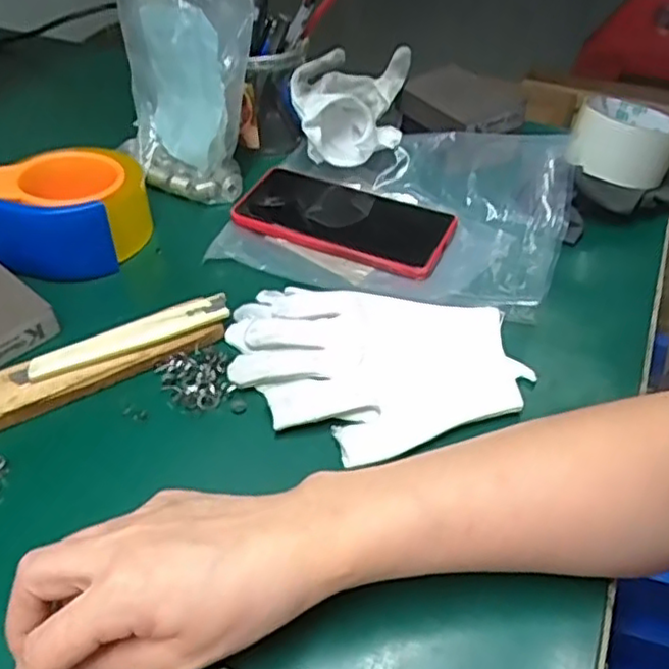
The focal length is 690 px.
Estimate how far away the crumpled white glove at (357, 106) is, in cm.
60.3
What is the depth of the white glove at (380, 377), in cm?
41.9
